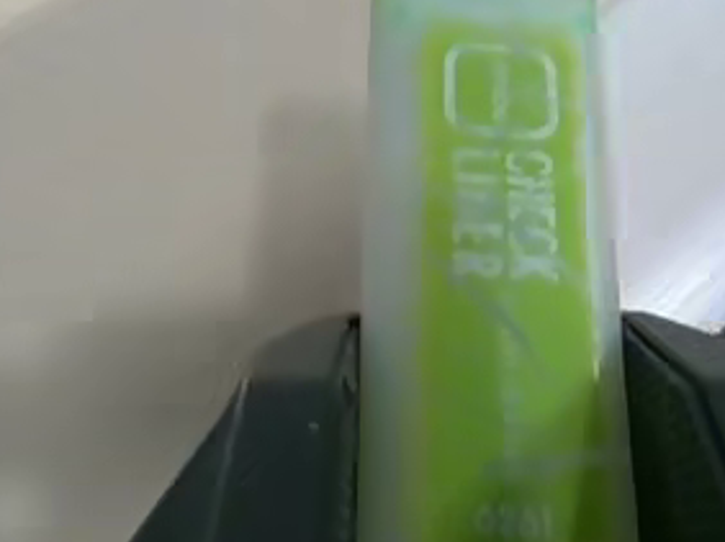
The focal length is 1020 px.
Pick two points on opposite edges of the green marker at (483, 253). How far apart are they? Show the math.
Actual size ≈ 2.2 cm
Edge pixels: (366, 253), (610, 253)
Size in the image = 610 − 366 = 244 px
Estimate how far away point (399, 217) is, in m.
0.09
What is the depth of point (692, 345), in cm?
8.5
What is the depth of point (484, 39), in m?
0.10
